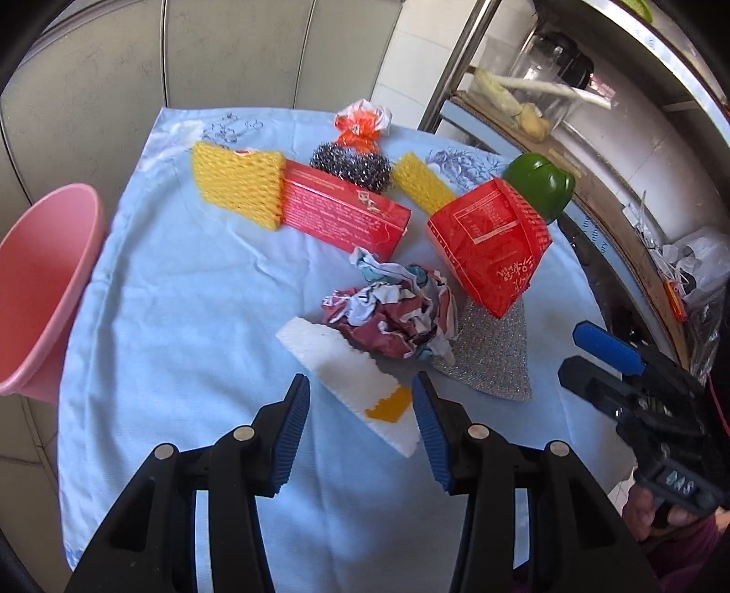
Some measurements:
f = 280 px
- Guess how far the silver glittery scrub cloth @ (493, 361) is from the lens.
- ~18.1 centimeters
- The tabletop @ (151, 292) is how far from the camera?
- ~14.7 centimeters
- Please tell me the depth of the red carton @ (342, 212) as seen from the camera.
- ~17.6 centimeters
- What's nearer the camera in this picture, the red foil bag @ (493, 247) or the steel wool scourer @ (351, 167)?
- The red foil bag
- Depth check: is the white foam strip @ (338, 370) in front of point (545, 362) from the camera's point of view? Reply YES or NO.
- YES
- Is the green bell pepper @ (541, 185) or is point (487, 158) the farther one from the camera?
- Point (487, 158)
